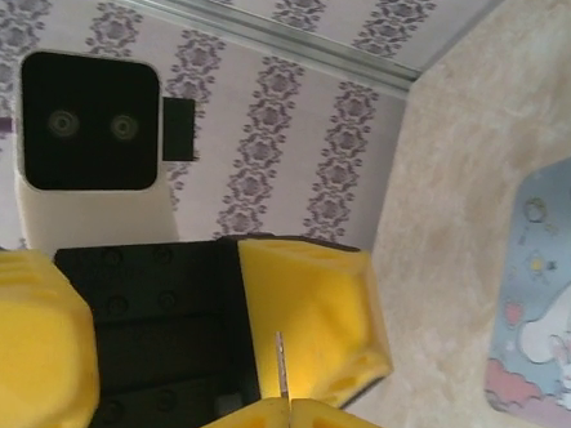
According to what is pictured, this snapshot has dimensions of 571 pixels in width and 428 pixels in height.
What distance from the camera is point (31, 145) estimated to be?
0.515 feet

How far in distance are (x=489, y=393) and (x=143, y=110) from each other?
8.59 inches

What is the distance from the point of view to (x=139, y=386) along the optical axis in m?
0.155

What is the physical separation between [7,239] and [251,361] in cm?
71.7

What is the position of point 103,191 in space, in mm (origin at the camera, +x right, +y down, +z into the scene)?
(-61, -7, 170)

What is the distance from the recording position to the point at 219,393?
0.536 ft

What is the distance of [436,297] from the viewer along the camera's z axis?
517 mm

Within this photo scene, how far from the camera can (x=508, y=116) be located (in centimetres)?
47.6

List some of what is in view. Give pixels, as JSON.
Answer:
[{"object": "key", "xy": [281, 370]}]

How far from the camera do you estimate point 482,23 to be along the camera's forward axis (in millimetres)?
596

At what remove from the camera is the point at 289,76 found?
843mm

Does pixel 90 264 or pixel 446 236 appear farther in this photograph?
pixel 446 236

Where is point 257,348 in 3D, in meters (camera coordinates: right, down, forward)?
(-0.008, 0.040, 0.150)

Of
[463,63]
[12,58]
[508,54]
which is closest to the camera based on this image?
[508,54]

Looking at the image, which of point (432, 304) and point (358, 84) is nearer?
point (432, 304)

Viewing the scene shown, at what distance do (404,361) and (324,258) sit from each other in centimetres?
45.8

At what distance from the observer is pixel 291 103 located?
83.9cm

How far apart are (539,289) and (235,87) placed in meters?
0.664
